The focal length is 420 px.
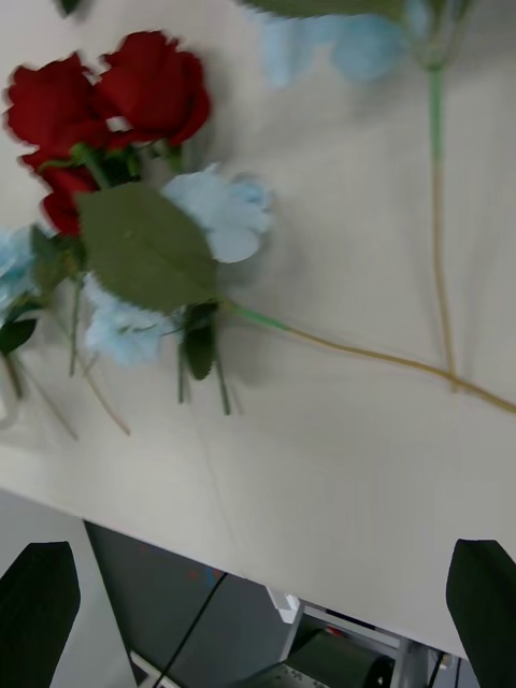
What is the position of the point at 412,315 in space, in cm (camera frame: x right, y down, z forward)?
(10.3, -1.9, 27.1)

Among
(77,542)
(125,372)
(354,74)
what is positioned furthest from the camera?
(77,542)

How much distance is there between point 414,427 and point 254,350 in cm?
14.3

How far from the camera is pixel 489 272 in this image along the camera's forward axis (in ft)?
0.777

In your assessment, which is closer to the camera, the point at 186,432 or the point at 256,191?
the point at 256,191

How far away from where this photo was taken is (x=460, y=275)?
247 mm

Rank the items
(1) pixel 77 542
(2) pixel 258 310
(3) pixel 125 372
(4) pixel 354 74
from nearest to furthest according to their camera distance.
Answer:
(4) pixel 354 74
(2) pixel 258 310
(3) pixel 125 372
(1) pixel 77 542

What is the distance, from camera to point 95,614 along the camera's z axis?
262.7 cm

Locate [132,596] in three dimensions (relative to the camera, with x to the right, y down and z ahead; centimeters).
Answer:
(-71.6, 150.1, 250.5)

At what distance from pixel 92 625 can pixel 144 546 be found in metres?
0.880

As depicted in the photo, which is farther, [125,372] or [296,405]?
[125,372]

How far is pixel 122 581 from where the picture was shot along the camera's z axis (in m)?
2.546

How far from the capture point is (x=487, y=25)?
207 mm

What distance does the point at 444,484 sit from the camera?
0.952ft

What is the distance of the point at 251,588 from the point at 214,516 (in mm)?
1512

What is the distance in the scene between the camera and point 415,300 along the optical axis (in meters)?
0.268

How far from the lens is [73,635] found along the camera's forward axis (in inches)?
98.64

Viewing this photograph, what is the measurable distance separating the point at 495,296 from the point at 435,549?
192 mm

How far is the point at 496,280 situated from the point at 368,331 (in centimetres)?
8.6

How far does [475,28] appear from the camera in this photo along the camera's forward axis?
211 millimetres

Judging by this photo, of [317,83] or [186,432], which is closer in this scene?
[317,83]

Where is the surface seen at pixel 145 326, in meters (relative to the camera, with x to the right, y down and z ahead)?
(-0.079, -0.014, 0.311)

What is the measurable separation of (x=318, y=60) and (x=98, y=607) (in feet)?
10.449
